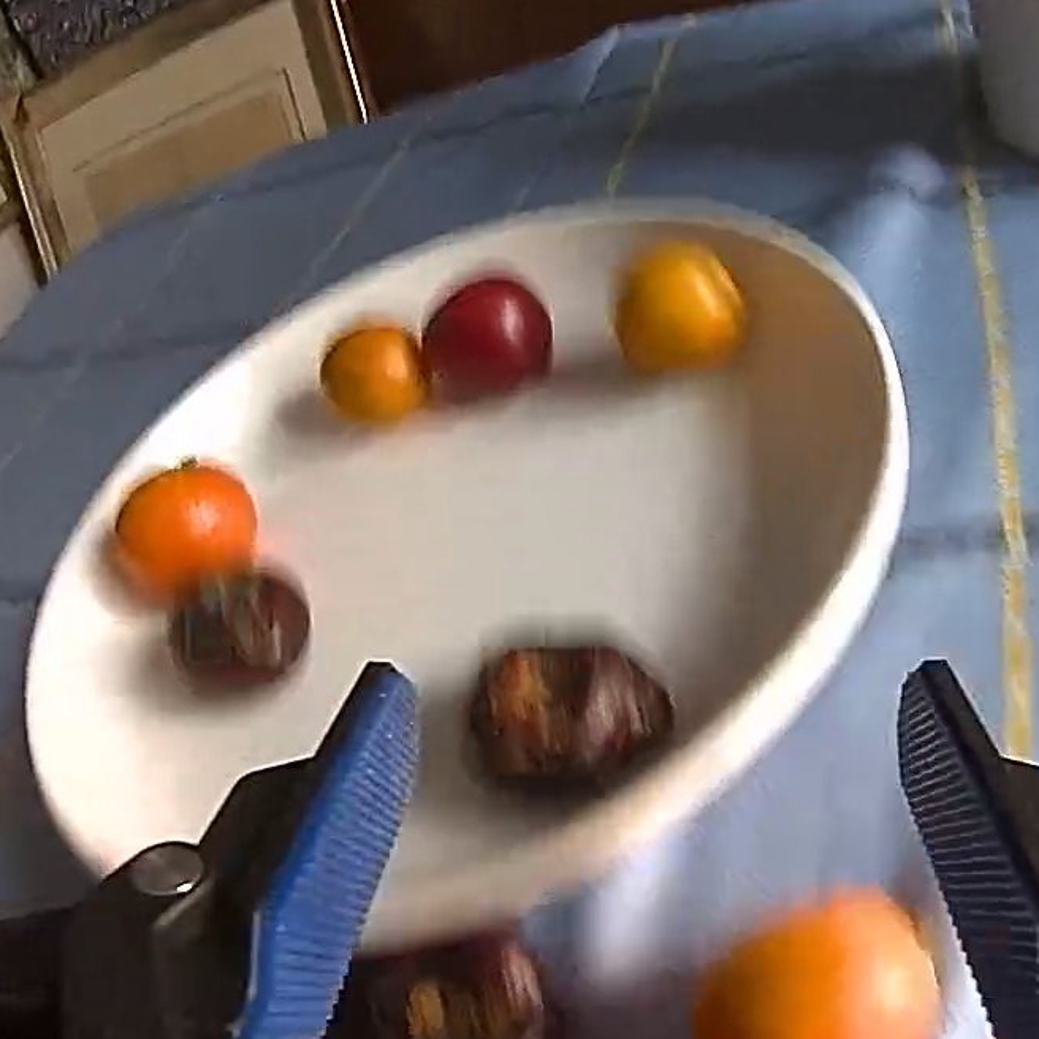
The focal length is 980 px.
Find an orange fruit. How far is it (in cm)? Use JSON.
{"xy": [818, 1008], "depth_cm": 12.9}
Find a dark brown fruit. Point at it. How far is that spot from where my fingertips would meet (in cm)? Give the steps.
Where the fingertips would meet: pixel (671, 702), depth ≈ 12.9 cm
Dark brown fruit: pixel (555, 715), depth ≈ 18.3 cm
Forward = object depth - fingertip depth = 18.3 - 12.9 = 5.4 cm
Right of the fingertips ≈ -2.2 cm
Down from the fingertips ≈ 1.8 cm
Total distance = √(forward² + right² + down²) = √(5.4² + (-2.2)² + 1.8²) = 6.1 cm
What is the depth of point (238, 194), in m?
0.596
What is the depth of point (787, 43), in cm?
48.2
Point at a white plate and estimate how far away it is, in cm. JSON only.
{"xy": [713, 523], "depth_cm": 24.5}
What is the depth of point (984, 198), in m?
0.329
